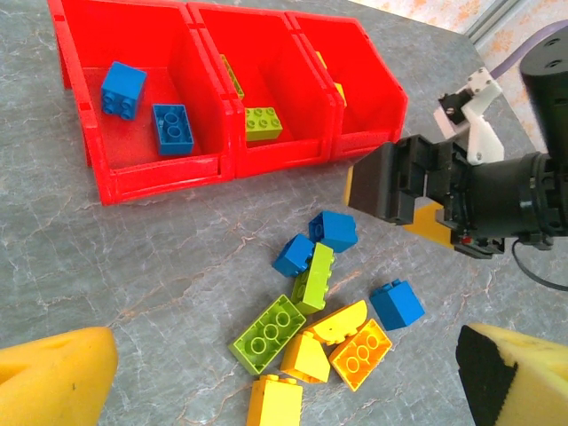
<question>So that the arms' paths don't cross, which object should the right-hand arm in the image handle, the long lime green brick at x=257, y=346 or the blue lego at x=122, y=84?</question>
<answer>the long lime green brick</answer>
<question>Seen from the camera, does reaching the long lime green brick at x=257, y=346 from its left put the hand between the blue lego at x=122, y=84 and the long lime green brick at x=257, y=346?</question>
<answer>yes</answer>
<question>Counting pixel rows from the top of the image, which of the blue lego at x=122, y=84 or the long lime green brick at x=257, y=346 has the higher row index?</question>
<answer>the long lime green brick</answer>
